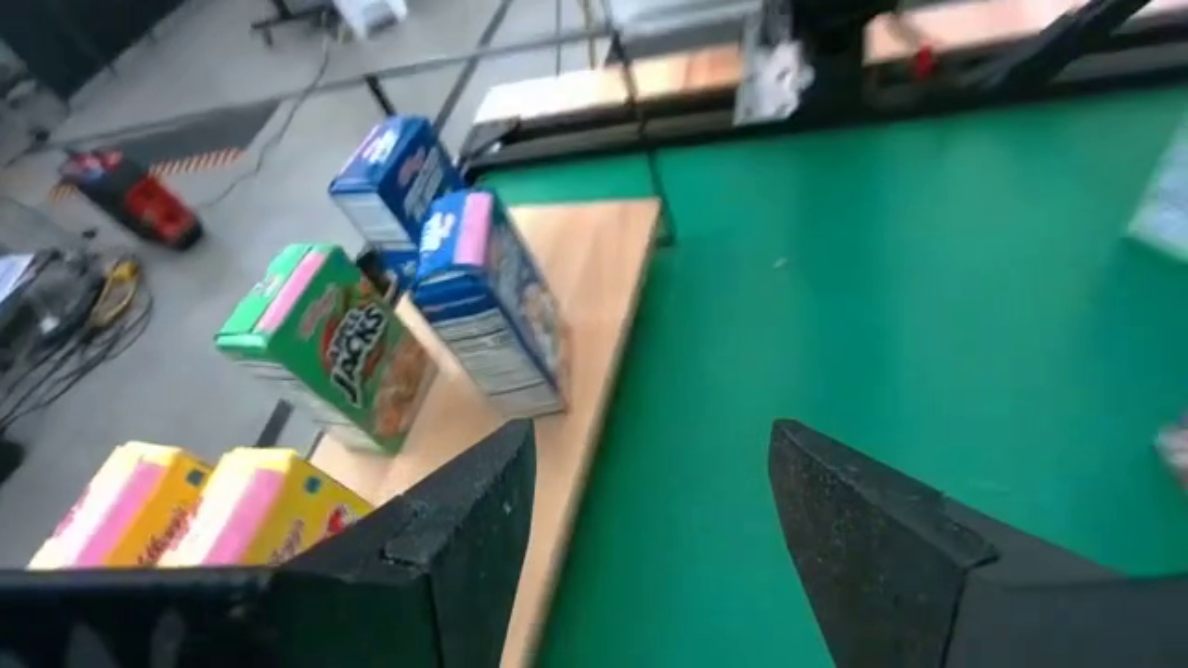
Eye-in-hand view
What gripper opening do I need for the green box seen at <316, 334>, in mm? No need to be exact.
Roughly 77 mm

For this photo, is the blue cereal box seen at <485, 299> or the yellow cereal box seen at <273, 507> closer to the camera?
The yellow cereal box

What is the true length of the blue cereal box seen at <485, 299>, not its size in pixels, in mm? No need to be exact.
Roughly 134 mm

